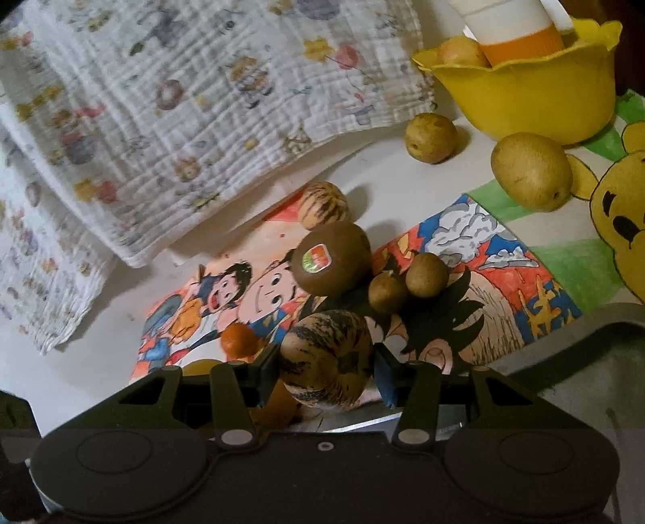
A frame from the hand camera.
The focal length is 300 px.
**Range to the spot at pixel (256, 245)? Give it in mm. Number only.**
386

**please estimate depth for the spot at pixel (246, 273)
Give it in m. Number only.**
0.364

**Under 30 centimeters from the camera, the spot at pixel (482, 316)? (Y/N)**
Y

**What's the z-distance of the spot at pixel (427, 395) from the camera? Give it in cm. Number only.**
7.3

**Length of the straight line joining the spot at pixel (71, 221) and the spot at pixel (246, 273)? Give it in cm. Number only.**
28.3

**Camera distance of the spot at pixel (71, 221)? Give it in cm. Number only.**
31.3

